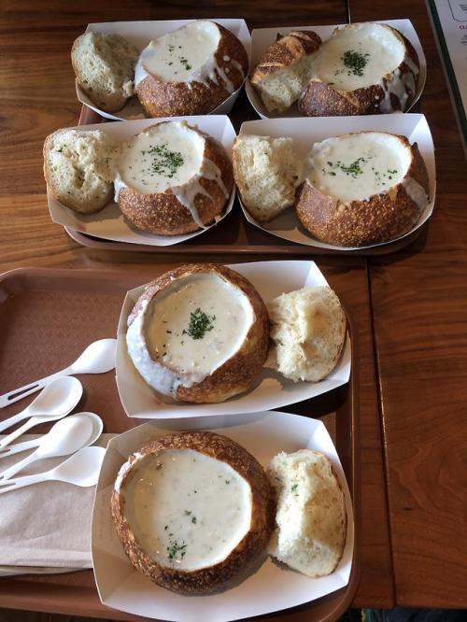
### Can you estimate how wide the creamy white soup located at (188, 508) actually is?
10.0 cm

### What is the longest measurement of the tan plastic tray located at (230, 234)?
37.3 cm

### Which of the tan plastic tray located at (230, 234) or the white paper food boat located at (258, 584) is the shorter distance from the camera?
the white paper food boat

